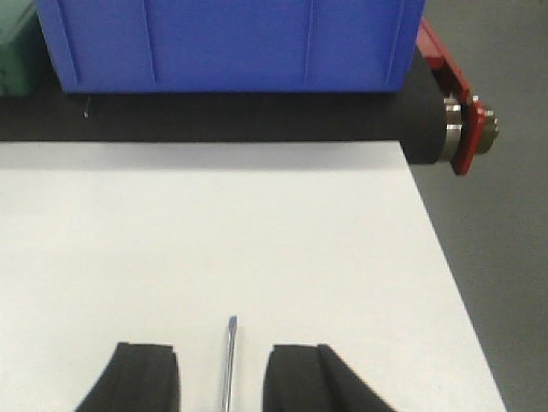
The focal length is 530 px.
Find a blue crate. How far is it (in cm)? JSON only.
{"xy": [110, 45], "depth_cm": 65.4}
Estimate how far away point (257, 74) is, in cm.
67.0
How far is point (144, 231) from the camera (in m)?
0.550
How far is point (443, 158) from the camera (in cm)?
69.3
